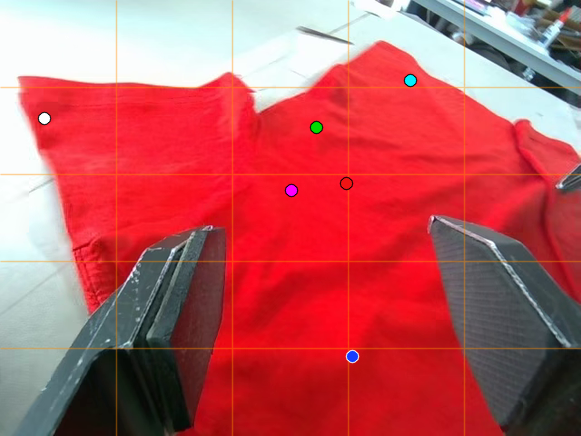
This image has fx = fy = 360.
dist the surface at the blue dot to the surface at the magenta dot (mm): 100
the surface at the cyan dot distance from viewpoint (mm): 388
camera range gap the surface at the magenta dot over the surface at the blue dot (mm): 62
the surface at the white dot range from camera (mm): 183
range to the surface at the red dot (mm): 236
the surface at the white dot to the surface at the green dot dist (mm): 168
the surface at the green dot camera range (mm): 264
